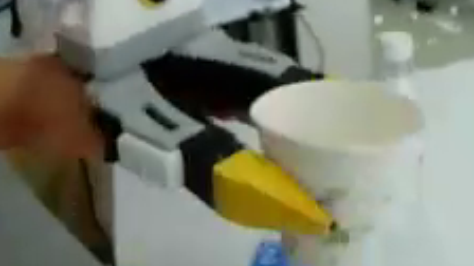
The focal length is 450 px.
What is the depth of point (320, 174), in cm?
16.7
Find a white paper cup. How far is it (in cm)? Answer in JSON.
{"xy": [354, 153], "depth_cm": 16.2}
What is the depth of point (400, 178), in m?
0.172
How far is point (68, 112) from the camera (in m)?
0.234
